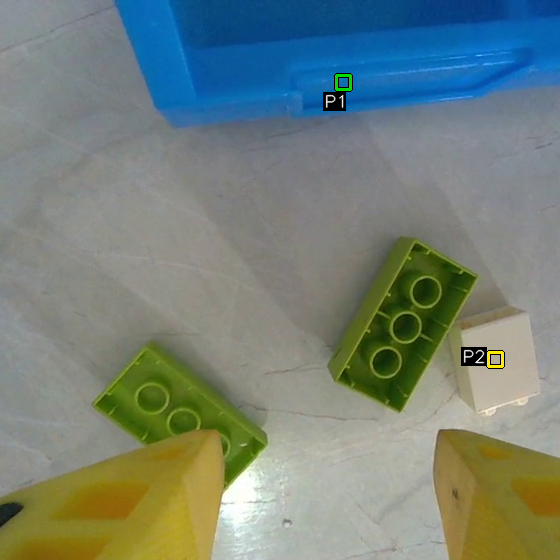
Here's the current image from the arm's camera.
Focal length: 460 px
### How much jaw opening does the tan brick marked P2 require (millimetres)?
35

